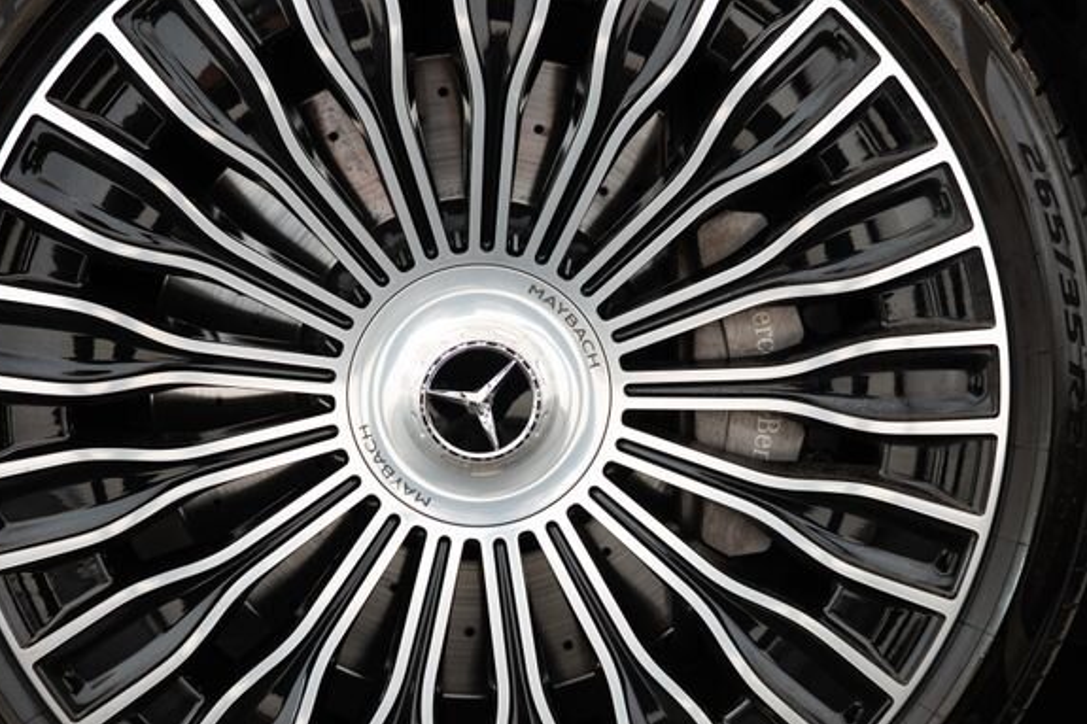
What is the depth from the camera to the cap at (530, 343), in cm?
97.1
